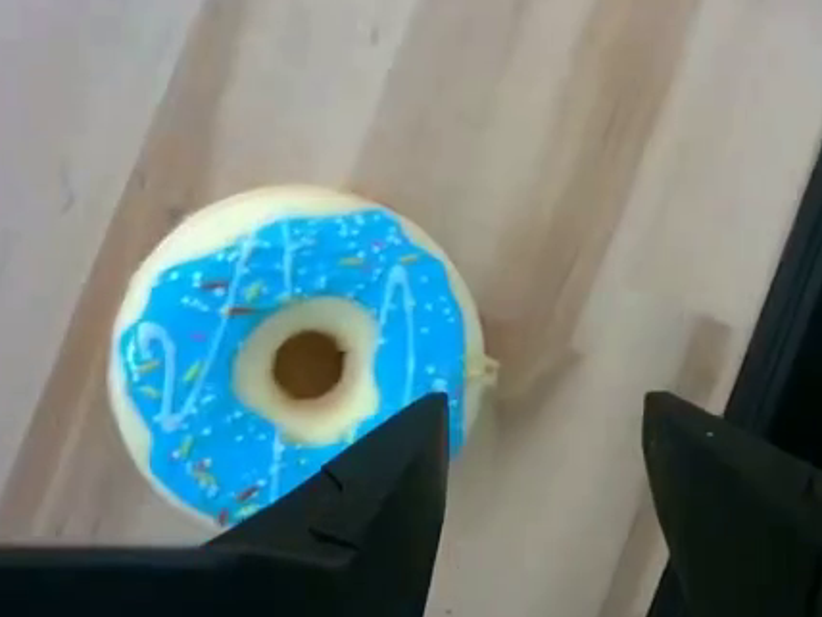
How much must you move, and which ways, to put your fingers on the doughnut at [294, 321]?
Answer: left by 0.052m; up by 0.008m; forward by 0.024m
